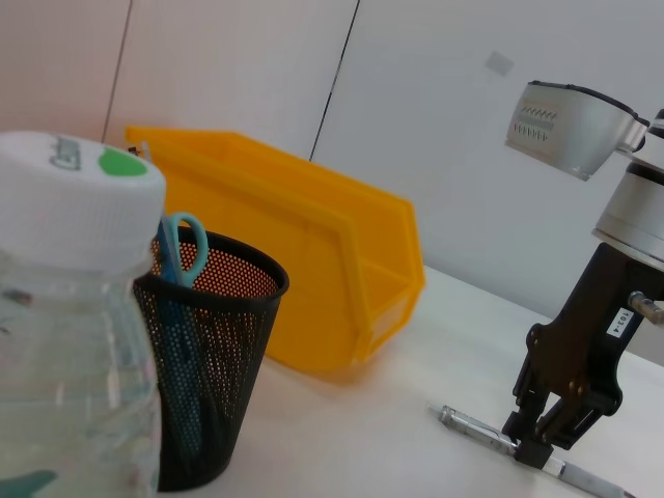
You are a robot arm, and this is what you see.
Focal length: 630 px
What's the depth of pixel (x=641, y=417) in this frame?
~56.3 centimeters.

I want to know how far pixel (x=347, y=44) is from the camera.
~83.9 centimeters.

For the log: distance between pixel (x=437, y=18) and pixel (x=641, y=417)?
~51.2 centimeters.

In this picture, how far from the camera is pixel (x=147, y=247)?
~12.4 centimeters.

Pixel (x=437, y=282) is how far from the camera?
~76.1 centimeters.

